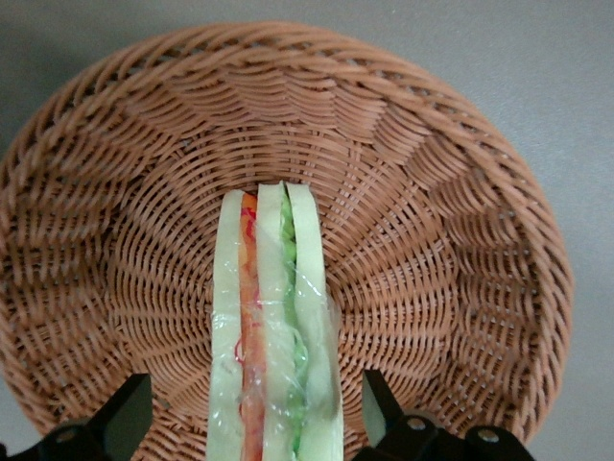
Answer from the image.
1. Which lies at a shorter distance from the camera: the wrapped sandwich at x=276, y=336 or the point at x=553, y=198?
Looking at the wrapped sandwich at x=276, y=336 and the point at x=553, y=198, what sits nearer the lens is the wrapped sandwich at x=276, y=336.
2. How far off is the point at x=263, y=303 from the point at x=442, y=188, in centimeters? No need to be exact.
In the real scene, the point at x=442, y=188 and the point at x=263, y=303 are separated by 10 cm, point to point.
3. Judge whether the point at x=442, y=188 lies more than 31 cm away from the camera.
no
